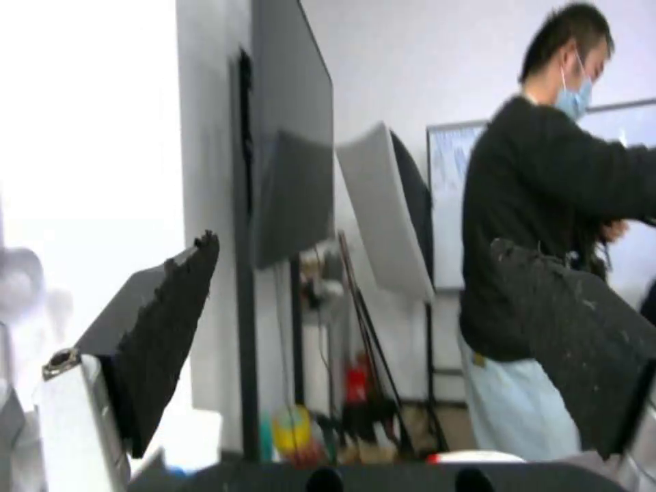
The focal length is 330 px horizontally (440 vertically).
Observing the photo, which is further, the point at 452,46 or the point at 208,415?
the point at 452,46

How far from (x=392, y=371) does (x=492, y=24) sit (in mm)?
2285

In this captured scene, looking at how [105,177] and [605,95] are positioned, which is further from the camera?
[605,95]

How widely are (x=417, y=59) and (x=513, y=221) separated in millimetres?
2105

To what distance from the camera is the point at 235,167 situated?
81.5cm

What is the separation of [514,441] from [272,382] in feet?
2.569

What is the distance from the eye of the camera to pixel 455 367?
2.699m

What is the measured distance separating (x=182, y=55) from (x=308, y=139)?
453 mm

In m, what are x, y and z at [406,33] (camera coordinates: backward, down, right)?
(-2.759, -1.371, 0.641)

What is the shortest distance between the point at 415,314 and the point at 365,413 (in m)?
0.875

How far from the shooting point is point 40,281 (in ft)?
2.319

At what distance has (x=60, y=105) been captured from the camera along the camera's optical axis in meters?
0.767

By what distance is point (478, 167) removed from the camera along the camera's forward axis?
41.70 inches

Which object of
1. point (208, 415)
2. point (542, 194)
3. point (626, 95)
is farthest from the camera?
point (626, 95)

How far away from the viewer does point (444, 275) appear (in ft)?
8.406

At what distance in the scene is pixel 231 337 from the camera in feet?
3.095

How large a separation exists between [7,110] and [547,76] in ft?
4.957

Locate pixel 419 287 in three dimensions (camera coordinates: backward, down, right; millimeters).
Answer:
(-1717, 144, 459)

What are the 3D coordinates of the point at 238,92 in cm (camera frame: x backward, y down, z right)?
(-80.5, -29.0, -22.4)

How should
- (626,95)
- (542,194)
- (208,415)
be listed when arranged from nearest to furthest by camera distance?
(208,415), (542,194), (626,95)

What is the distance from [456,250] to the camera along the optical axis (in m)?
2.523

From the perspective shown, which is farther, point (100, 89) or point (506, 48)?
point (506, 48)

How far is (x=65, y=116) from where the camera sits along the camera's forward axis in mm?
767
